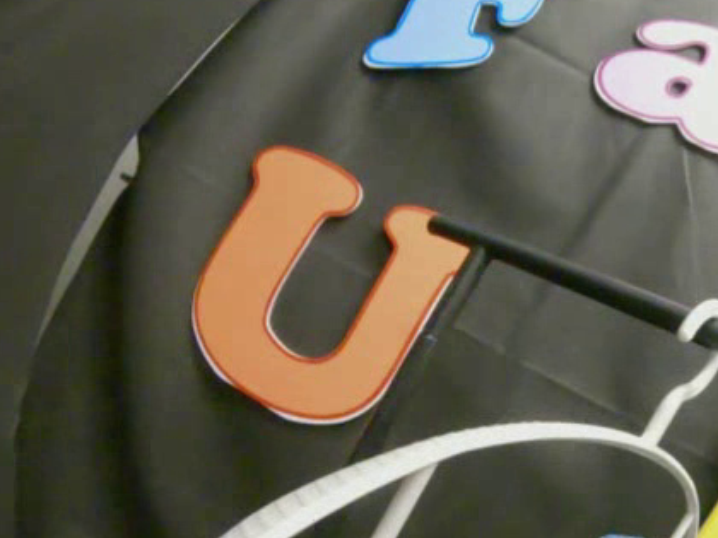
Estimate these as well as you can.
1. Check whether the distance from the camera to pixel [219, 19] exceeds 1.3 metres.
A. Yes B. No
B.
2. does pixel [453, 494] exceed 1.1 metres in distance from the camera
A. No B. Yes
A.
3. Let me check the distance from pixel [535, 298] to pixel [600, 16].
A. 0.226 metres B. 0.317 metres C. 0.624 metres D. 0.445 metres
D.
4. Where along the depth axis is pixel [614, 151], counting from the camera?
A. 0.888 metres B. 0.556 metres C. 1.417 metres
B.
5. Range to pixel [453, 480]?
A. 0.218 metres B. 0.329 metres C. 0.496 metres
C.
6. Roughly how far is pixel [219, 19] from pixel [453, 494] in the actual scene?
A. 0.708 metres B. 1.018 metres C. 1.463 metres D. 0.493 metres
A.
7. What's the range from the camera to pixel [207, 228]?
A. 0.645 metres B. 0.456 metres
A.
